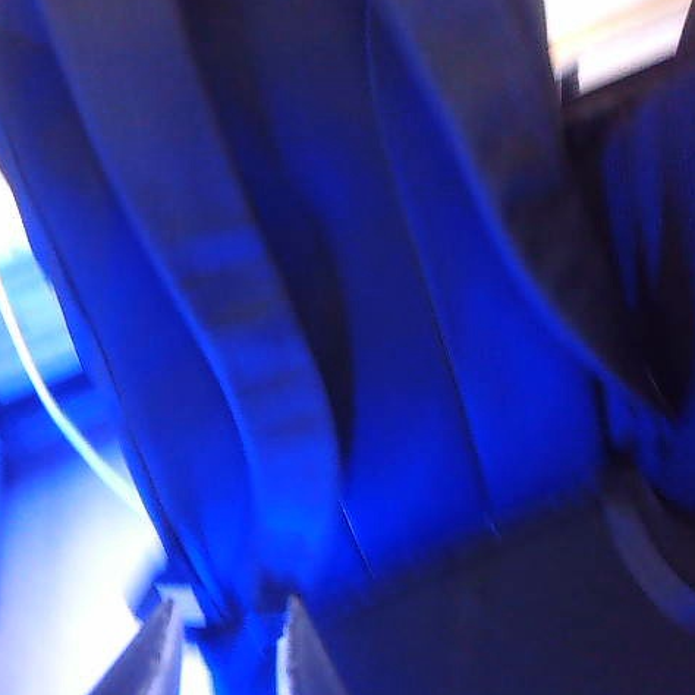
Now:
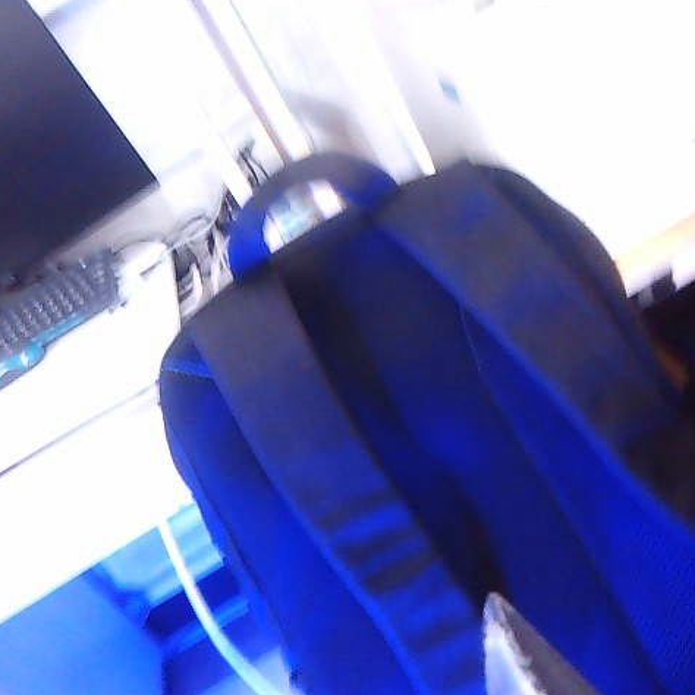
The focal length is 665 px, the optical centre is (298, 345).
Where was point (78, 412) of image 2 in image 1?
out of view
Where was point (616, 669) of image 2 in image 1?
[446, 446]
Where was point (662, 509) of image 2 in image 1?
[530, 274]
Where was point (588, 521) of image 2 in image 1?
[452, 291]
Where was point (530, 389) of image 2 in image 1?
[423, 125]
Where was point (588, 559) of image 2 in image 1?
[443, 333]
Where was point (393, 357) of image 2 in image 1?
[275, 57]
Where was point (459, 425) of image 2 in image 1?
[338, 160]
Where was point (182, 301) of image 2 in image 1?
hidden
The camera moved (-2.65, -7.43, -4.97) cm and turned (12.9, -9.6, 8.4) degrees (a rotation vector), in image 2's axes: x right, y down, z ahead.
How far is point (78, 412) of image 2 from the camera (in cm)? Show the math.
Match in image 1: out of view, so can't triangulate
Depth by eye ≈ 71.5 cm
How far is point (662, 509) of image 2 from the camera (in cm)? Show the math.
Match in image 1: (530, 274)
Lens distortion: small
Without the rotation = (530, 274) rotated by (-12.9, 9.6, -8.4) degrees = (660, 380)
Shift in y = 380 - 509 = -129 px
Pixels from centre = 380 - 345 = 35 px
Depth = (focal length × move down - pixels from centre × move ahead) / shift = (665 × (-7.43) - 35 × (-4.97)) / (-129) = (-4940.95 - (-173.95)) / (-129) = -4767 / (-129) = 37.0 cm
